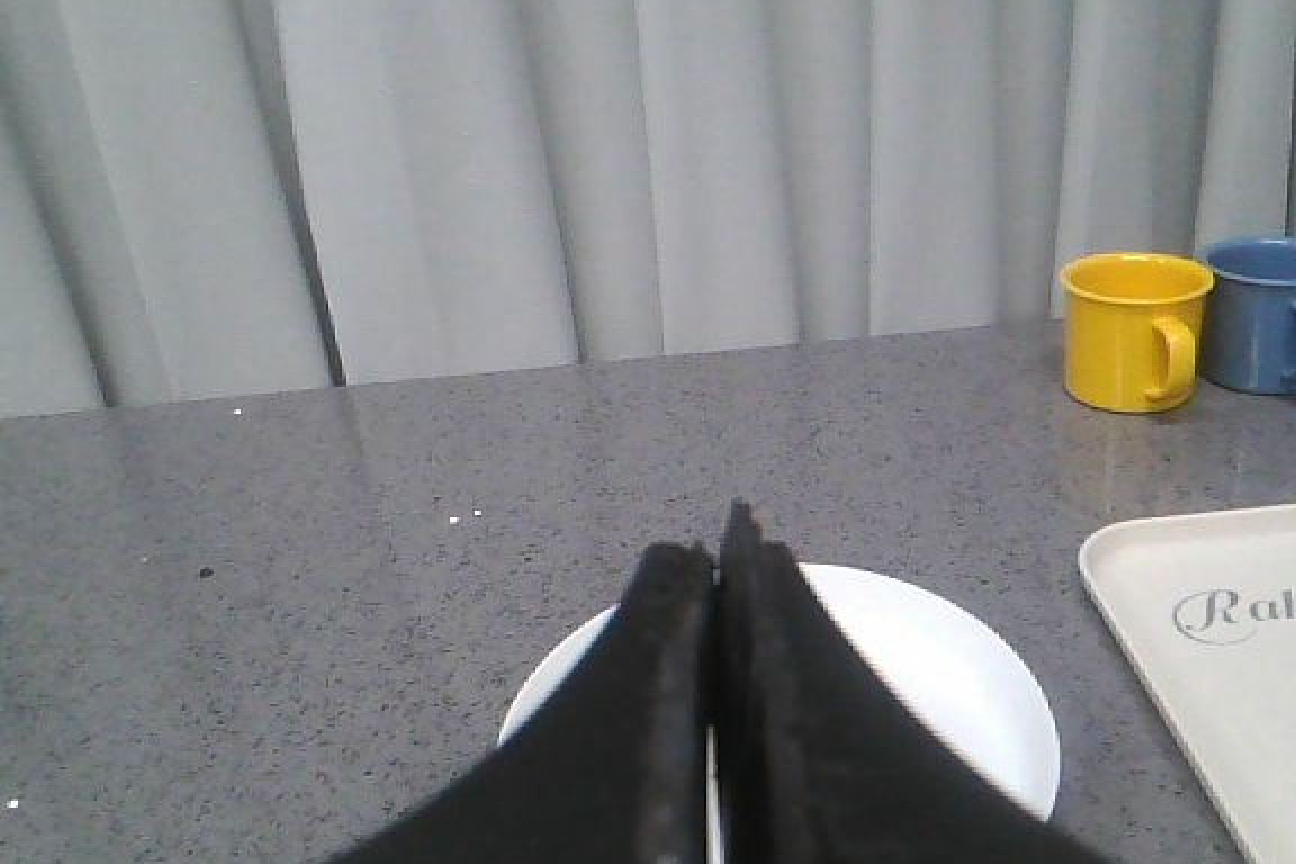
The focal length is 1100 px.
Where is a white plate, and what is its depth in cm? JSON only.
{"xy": [941, 660], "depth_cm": 41.2}
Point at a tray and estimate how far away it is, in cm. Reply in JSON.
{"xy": [1276, 631], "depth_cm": 42.1}
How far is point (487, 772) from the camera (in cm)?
7.3
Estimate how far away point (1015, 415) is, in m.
0.608
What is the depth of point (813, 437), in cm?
60.2
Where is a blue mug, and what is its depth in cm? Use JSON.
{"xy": [1272, 311], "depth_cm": 58.2}
